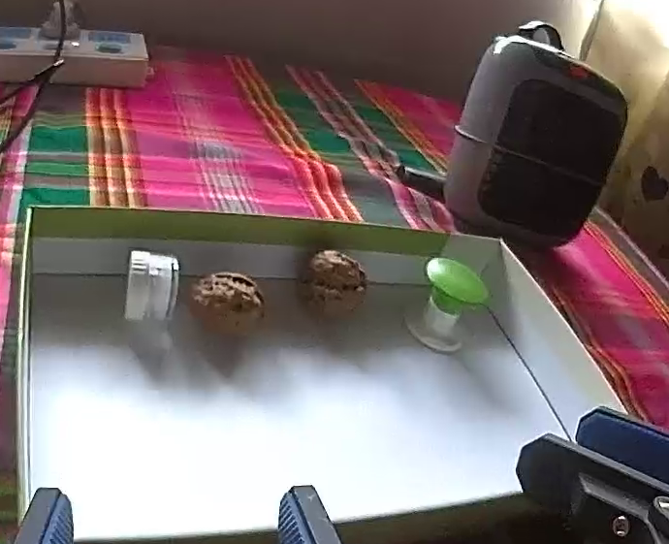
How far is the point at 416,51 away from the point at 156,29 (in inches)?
11.88

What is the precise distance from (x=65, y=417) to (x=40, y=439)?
13mm

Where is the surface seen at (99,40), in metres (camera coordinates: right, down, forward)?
(-0.176, -0.191, 0.428)

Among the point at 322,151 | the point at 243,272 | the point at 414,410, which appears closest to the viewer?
the point at 414,410

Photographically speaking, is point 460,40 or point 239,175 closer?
point 239,175

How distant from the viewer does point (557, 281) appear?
394mm

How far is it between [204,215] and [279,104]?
0.265 metres

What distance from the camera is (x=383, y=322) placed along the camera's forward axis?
0.282 meters

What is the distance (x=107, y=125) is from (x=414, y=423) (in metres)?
0.265

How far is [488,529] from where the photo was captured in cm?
19.0

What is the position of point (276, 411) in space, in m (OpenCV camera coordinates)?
(-0.021, 0.052, 0.217)

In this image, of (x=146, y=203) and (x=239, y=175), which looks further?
(x=239, y=175)

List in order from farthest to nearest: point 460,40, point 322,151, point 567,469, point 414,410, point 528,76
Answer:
point 460,40 → point 322,151 → point 528,76 → point 414,410 → point 567,469

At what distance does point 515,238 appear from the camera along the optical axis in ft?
1.340

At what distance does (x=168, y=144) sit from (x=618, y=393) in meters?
0.307

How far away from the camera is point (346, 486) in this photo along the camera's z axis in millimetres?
201

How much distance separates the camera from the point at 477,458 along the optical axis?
9.27 inches

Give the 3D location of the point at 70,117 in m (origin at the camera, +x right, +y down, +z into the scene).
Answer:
(-0.167, -0.106, 0.356)

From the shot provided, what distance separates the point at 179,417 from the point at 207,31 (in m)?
0.488

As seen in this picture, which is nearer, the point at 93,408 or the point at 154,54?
the point at 93,408

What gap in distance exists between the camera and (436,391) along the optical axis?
0.259 m

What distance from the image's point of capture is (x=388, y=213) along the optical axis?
37.9cm

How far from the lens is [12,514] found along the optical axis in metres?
0.148
